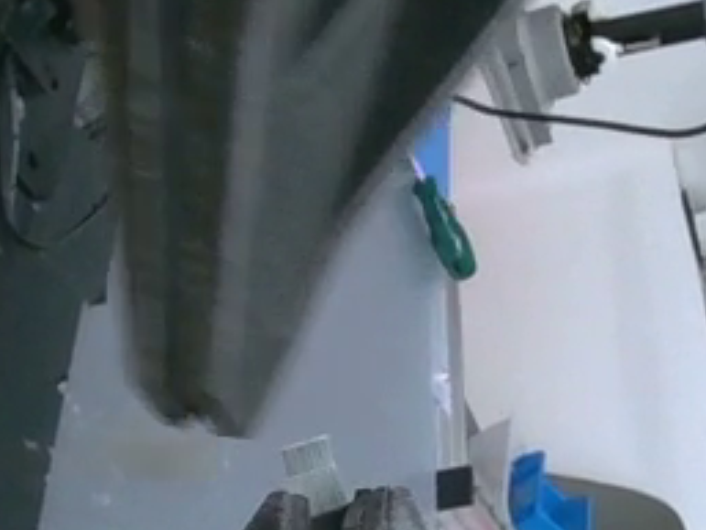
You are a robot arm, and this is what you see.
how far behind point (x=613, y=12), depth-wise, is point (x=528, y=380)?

1.44 m.

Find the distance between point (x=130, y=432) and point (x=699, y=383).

2.52 m.

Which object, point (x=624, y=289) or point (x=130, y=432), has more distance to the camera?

Point (x=624, y=289).

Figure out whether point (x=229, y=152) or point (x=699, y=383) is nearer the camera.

Point (x=229, y=152).

